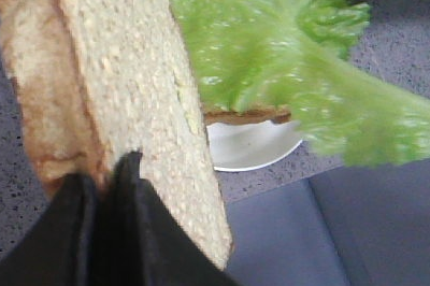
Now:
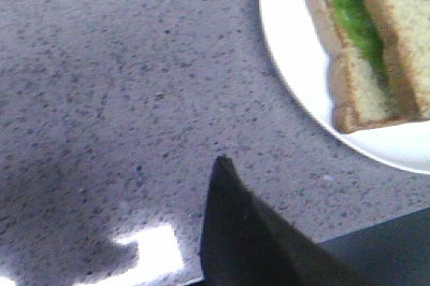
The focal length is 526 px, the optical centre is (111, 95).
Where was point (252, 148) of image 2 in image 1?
hidden
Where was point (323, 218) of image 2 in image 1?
hidden
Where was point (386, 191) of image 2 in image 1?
hidden
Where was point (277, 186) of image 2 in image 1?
hidden
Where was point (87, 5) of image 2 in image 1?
out of view
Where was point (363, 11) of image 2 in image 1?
hidden
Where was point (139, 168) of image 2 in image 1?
out of view
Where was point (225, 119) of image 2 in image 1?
hidden
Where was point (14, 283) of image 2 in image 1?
out of view
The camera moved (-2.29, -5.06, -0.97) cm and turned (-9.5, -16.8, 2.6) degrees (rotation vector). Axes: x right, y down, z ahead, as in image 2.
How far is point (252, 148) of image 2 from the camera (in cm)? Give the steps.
In image 1: hidden, so can't triangulate
Depth ≈ 28.8 cm
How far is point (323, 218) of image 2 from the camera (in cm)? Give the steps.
In image 1: hidden, so can't triangulate
Depth ≈ 28.5 cm
